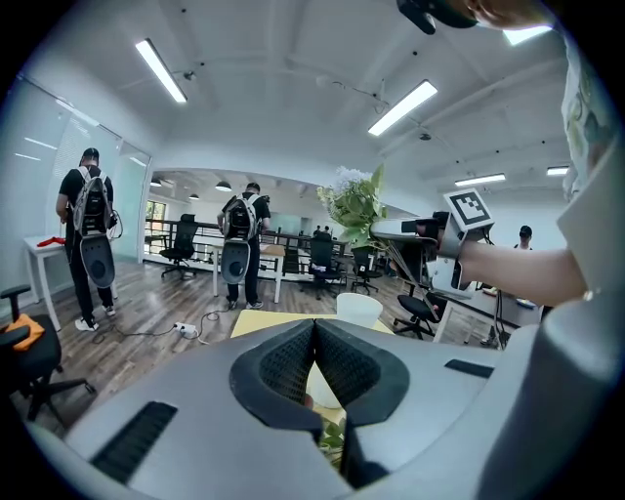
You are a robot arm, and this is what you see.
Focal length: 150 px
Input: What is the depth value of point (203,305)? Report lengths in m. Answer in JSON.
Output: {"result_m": 1.67}
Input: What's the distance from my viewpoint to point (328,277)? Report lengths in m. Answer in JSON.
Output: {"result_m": 2.60}
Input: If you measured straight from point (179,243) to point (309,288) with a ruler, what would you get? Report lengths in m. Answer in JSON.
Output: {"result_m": 2.88}
